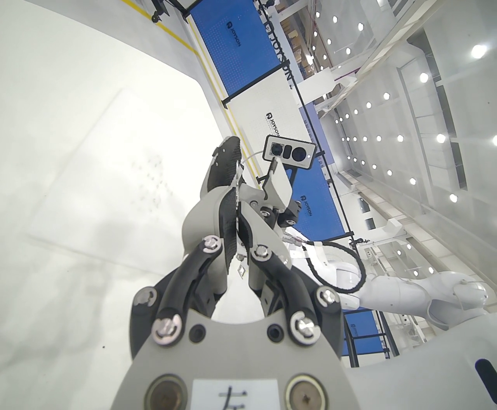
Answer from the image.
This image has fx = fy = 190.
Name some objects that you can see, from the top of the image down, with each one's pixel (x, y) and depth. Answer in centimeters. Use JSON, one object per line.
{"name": "blue partition panel", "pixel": [234, 34], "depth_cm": 257.8}
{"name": "white partition panel", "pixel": [269, 106], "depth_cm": 280.3}
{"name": "blue partition panel", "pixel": [319, 219], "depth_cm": 304.6}
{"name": "blue partition panel", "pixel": [362, 323], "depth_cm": 325.7}

